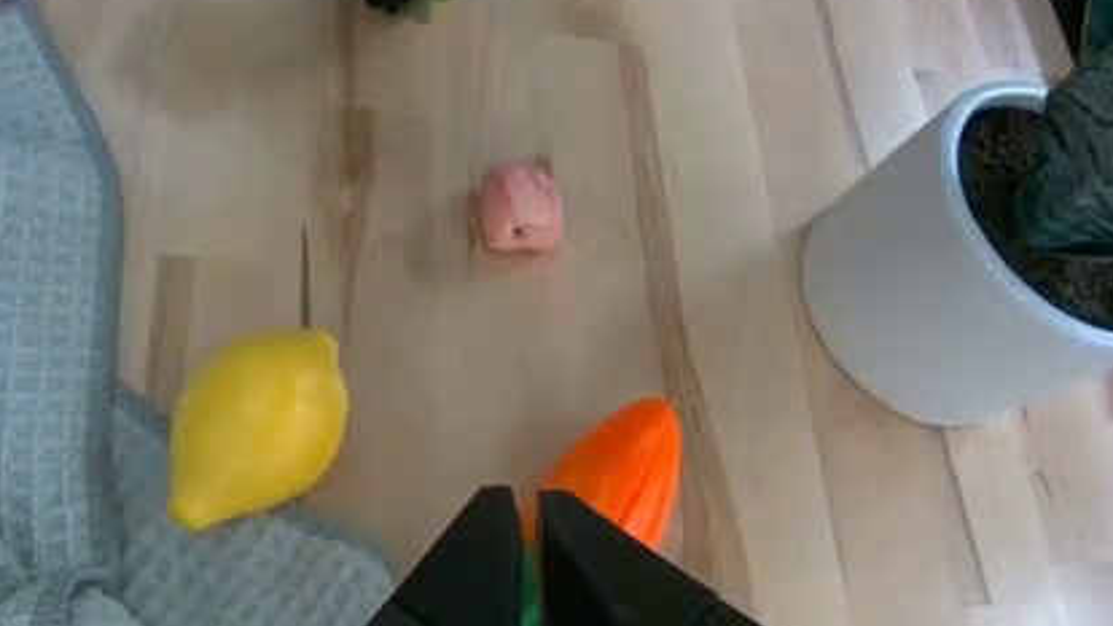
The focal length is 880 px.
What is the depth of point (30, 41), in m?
0.278
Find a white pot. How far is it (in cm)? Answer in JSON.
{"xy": [947, 339], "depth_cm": 27.6}
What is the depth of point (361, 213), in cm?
29.0
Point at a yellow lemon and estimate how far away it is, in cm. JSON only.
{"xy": [262, 407], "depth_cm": 22.1}
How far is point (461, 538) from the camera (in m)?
0.090
